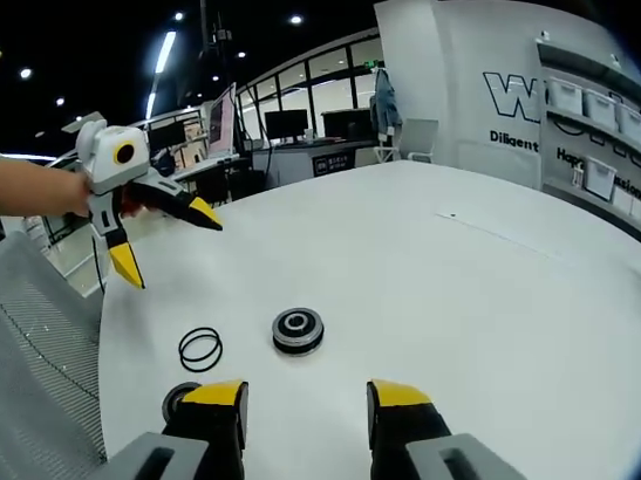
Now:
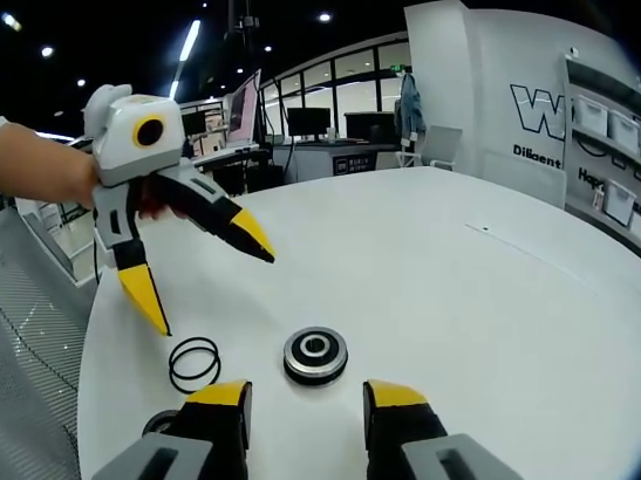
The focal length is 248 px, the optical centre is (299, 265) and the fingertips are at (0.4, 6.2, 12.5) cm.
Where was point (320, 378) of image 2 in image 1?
[302, 346]
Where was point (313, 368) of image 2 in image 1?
[295, 338]
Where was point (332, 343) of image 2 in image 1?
[310, 319]
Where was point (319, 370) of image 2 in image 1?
[300, 340]
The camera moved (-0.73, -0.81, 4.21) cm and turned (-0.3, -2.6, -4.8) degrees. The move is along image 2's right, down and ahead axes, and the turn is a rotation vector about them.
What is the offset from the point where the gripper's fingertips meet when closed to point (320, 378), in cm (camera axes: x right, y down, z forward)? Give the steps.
Match in image 1: (302, 346)
Lens distortion: too large to triangulate
Depth by eye ≈ 14.1 cm
Right of the camera ≈ 1.3 cm
Down from the camera ≈ 7.0 cm
Offset = (right, down, depth) - fingertips = (1.3, 7.0, 14.1) - (0.4, 6.2, 12.5) = (0.9, 0.8, 1.6) cm
Between the fingers? no
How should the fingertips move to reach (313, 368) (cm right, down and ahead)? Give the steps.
Match in image 1: (295, 338)
Lens distortion: too large to triangulate
Depth by eye ≈ 14.3 cm
Right of the camera ≈ 0.9 cm
Down from the camera ≈ 6.3 cm
Offset = (right, down, depth) - fingertips = (0.9, 6.3, 14.3) - (0.4, 6.2, 12.5) = (0.5, 0.1, 1.8) cm
Between the fingers? no
